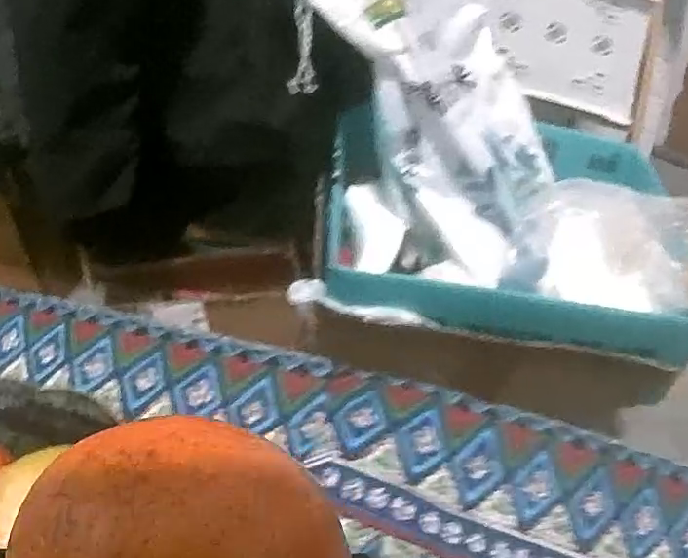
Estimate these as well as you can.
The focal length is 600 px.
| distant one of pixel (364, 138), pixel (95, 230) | Pixel (95, 230). |
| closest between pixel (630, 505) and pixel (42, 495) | Pixel (42, 495). |
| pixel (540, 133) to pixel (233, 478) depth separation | 0.544 m. |
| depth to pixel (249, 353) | 0.355 m. |
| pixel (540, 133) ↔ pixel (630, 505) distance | 0.439 m. |
